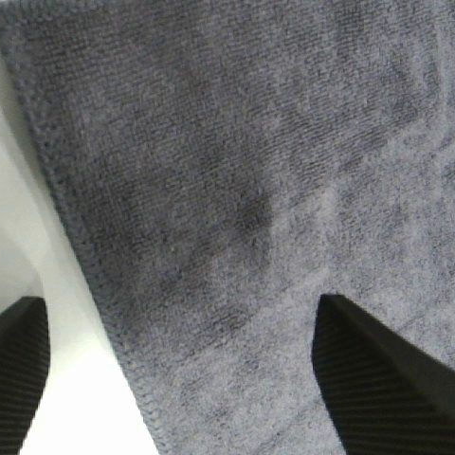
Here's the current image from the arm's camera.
distance from fingertips to the towel seen at 258,190 in centimeters? Digits only.
5.0

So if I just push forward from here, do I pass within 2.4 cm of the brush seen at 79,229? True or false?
brush not found

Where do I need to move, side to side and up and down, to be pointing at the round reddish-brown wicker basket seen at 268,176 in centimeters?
no round reddish-brown wicker basket in view

